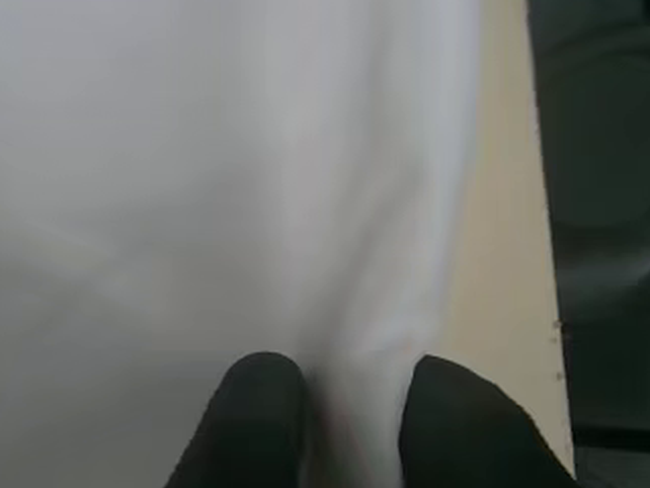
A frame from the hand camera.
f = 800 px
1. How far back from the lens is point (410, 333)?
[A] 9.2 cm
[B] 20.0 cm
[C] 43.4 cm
A
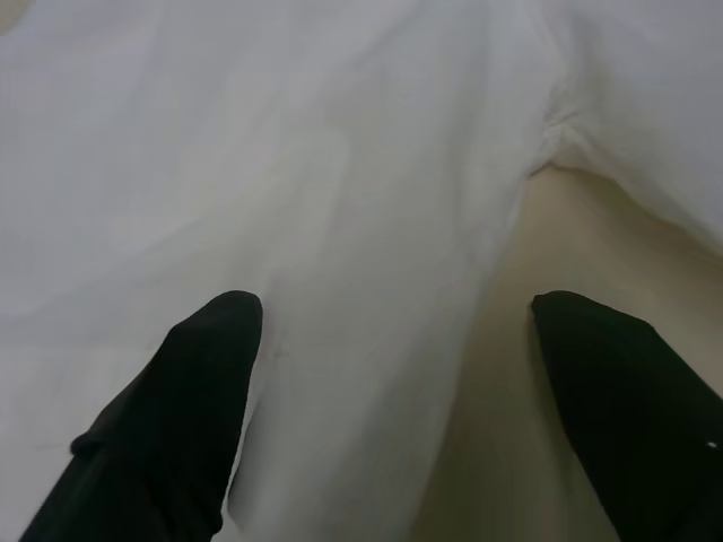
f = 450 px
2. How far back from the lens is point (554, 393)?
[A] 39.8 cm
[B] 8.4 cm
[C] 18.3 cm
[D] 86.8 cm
B
